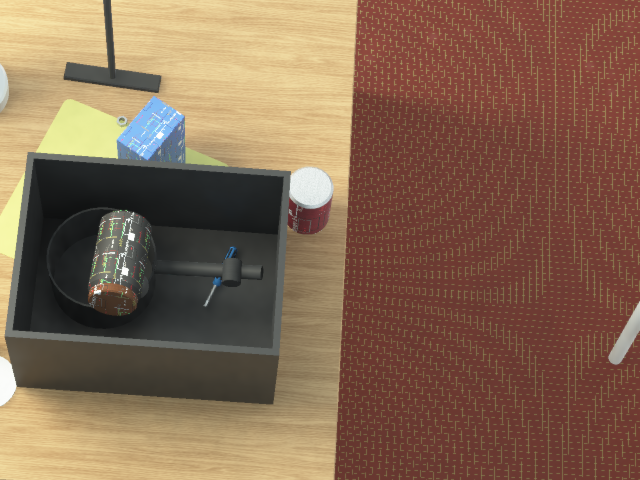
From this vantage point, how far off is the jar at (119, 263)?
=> ~2.87m.
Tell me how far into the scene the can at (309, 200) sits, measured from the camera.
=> ~3.05m.
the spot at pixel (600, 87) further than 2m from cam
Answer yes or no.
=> Yes.
